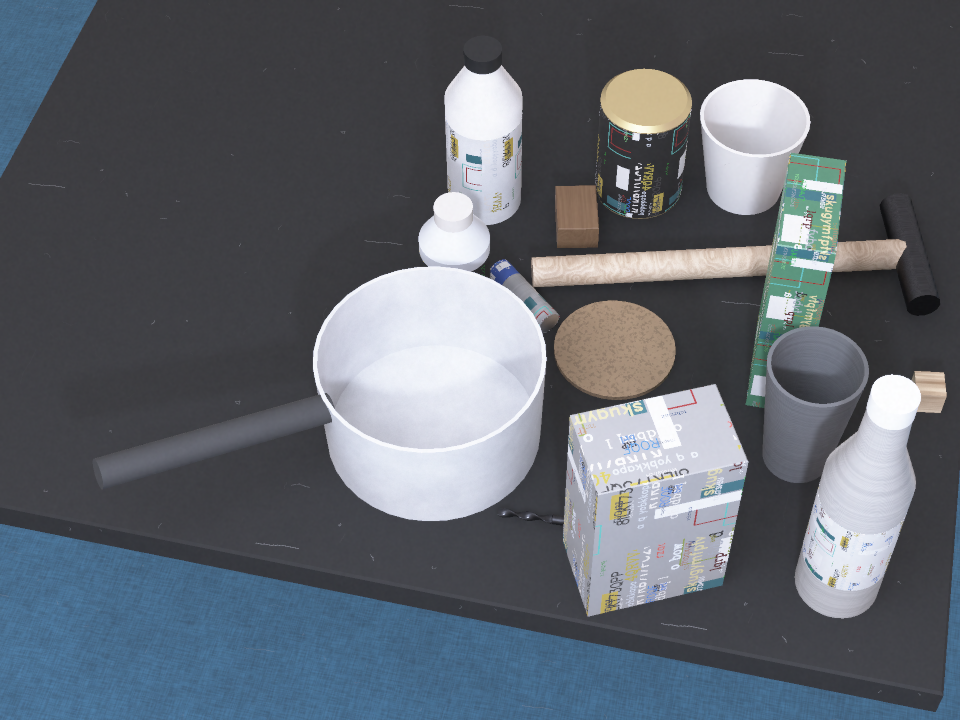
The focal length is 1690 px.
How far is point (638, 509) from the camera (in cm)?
110.3
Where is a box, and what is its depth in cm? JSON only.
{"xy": [651, 498], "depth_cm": 109.6}
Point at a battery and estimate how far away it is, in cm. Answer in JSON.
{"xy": [526, 293], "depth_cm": 135.8}
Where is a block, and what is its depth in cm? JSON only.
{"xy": [576, 216], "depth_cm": 140.2}
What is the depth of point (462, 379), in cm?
132.8
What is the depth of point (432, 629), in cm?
215.2
